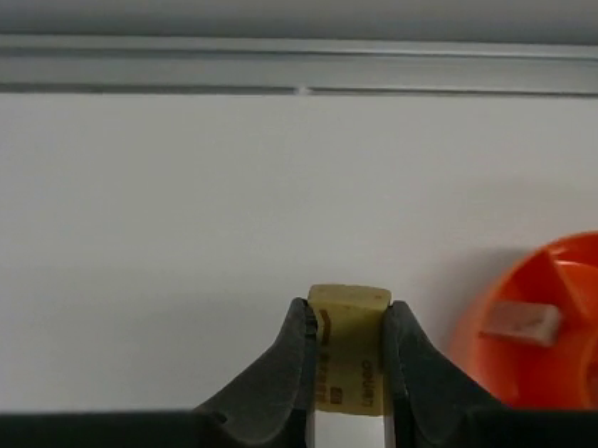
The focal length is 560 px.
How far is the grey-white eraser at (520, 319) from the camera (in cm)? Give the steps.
Real size ~ 2.0 cm
Edges: (517, 340), (524, 302)
Size in pixels = sqrt((524 - 517)**2 + (340 - 302)**2) = 39 px
Depth = focal length * real size / size in pixels = 560 * 2.0 / 39 = 28.7 cm
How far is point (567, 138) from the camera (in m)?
0.392
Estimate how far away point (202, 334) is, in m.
0.351
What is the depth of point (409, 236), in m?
0.371
